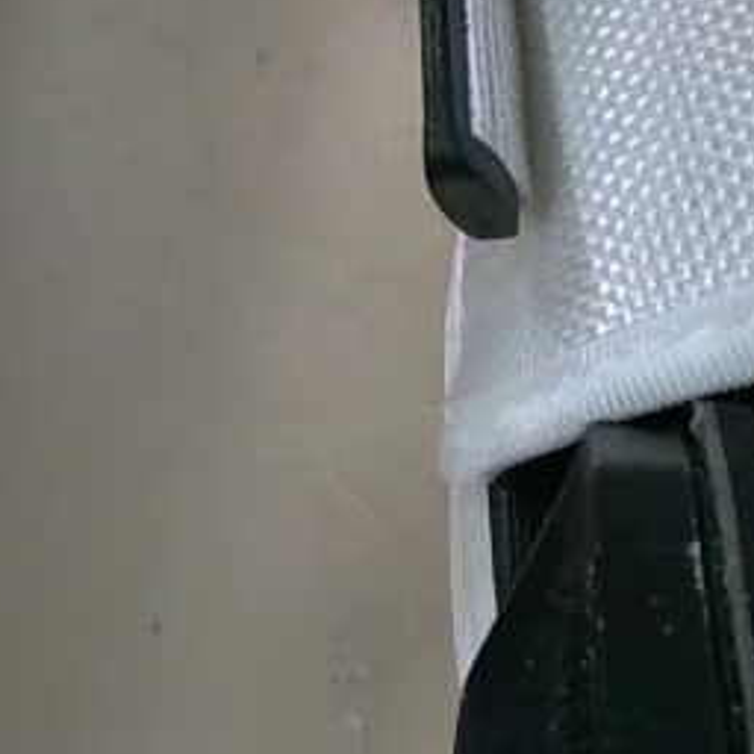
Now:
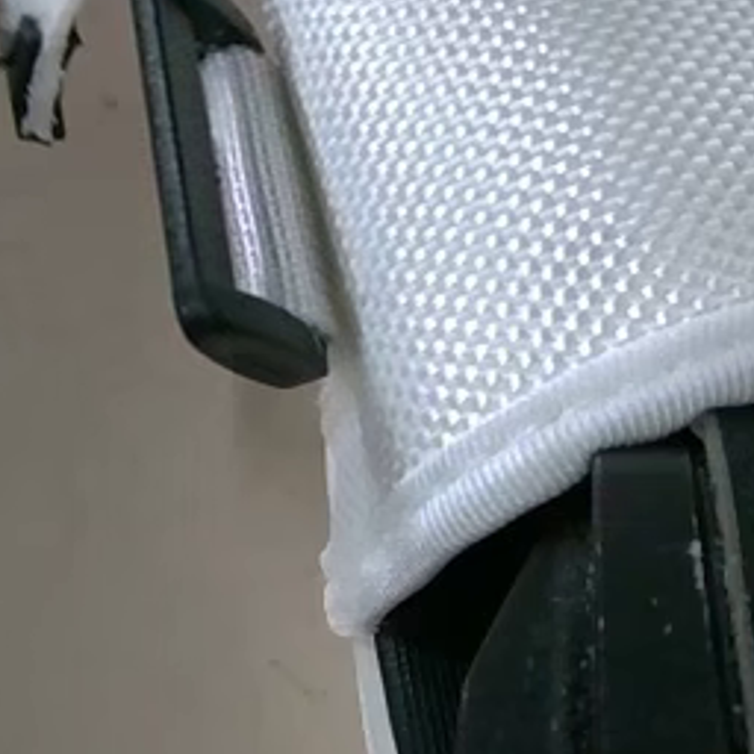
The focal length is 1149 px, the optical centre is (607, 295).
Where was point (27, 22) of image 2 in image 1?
moved
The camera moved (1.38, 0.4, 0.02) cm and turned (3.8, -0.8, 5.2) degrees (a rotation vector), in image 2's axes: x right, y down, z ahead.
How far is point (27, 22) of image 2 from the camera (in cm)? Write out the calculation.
Match in image 1: it moved, so can't triangulate
Depth by eye ≈ 11.6 cm
